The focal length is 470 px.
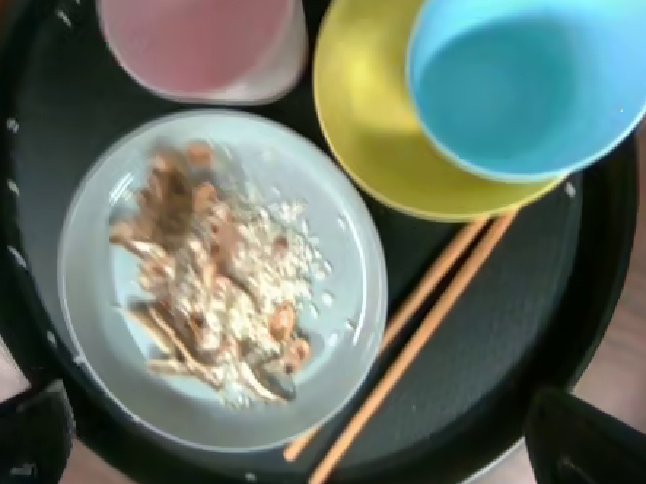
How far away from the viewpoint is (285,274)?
0.850 feet

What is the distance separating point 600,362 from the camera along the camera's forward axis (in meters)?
0.25

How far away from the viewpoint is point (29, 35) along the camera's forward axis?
0.859 feet

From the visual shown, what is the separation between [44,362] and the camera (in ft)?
0.94

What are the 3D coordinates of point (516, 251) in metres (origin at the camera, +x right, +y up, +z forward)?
(0.098, -0.005, 0.247)

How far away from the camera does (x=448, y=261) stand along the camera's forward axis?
246 mm

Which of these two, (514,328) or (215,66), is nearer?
(215,66)

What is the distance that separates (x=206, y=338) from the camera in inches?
10.37

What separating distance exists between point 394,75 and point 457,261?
0.329 feet

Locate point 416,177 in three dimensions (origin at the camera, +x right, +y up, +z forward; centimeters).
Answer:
(4.2, 2.9, 21.6)

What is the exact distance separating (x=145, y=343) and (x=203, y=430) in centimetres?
6.2

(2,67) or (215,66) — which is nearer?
(215,66)

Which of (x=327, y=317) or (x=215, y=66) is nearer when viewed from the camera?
(x=215, y=66)

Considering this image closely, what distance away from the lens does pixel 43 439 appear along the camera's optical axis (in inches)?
3.23

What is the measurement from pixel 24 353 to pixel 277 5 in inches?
10.12

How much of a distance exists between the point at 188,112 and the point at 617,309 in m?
0.24

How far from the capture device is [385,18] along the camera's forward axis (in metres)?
0.21

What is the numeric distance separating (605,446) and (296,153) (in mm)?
198

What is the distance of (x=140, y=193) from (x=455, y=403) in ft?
0.67

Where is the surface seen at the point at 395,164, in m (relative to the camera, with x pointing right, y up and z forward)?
(0.033, 0.036, 0.217)

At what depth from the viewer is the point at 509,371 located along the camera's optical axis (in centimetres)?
25.5
